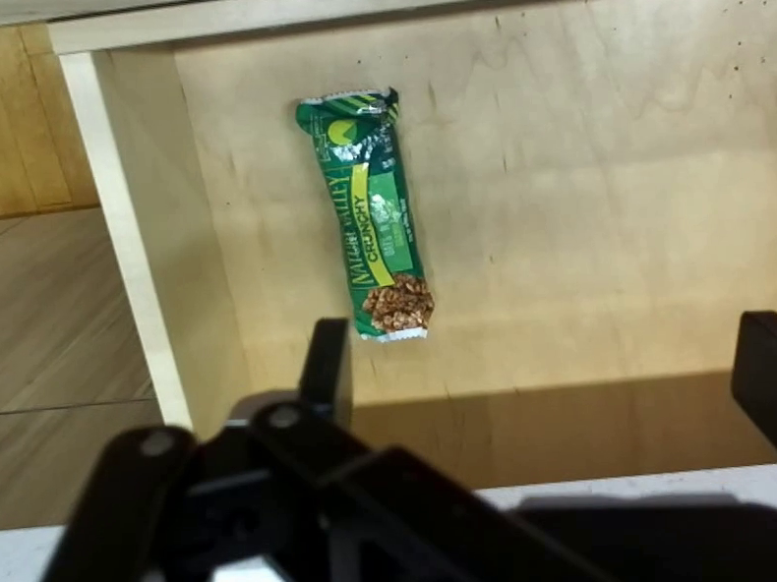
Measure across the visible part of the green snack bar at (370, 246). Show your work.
Actual size ≈ 12.6 cm
Edge pixels: (344, 93), (387, 340)
Size in pixels = sqrt((387 - 344)^2 + (340 - 93)^2) = 251 px
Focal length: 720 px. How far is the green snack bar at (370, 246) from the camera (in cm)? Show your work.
Distance from the camera = focal length * actual size / size in pixels = 720 * 12.6 / 251 = 36.1 cm
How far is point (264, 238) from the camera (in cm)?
38.5
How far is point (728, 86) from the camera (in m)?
0.355
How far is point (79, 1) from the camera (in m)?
0.241
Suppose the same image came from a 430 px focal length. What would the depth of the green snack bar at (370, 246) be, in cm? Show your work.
Distance from the camera = focal length * actual size / size in pixels = 430 * 12.6 / 251 = 21.6 cm
